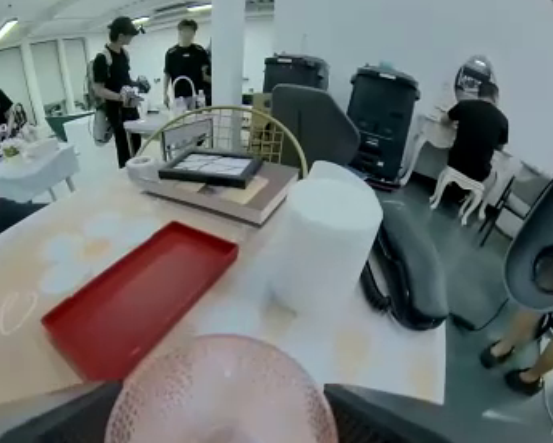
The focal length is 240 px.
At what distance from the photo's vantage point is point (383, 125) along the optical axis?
7.039ft

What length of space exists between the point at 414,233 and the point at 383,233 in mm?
36

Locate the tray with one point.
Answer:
[141, 297]

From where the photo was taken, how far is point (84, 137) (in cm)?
283.7

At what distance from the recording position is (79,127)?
2.782m

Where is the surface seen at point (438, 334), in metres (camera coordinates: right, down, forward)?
(0.174, 0.109, 0.221)

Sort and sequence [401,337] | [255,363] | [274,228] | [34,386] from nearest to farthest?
1. [255,363]
2. [34,386]
3. [401,337]
4. [274,228]

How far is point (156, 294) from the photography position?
0.681ft

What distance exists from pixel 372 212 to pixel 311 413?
0.156 metres

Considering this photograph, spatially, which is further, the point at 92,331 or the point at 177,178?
the point at 177,178

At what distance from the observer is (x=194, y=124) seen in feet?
6.428

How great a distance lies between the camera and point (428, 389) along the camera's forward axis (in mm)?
170

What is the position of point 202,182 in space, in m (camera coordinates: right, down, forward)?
(-0.112, -0.063, 0.365)

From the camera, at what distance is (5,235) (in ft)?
0.815

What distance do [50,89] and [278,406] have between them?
19.254 ft

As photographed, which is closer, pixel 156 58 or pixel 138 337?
pixel 138 337

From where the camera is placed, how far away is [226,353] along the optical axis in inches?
3.22

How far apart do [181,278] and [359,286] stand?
195 millimetres
